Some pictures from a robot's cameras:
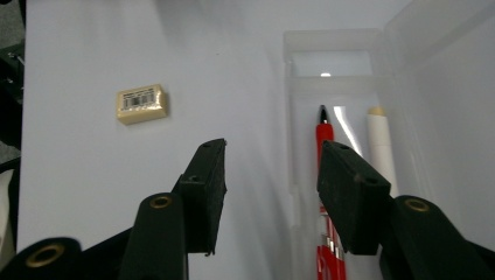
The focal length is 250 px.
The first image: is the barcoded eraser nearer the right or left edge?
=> left
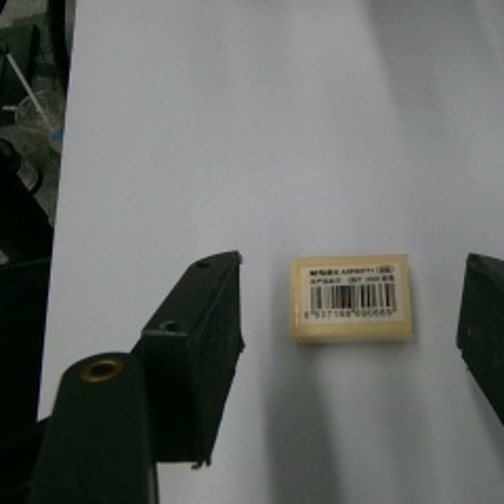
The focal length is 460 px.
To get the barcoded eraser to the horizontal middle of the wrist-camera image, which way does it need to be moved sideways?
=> left
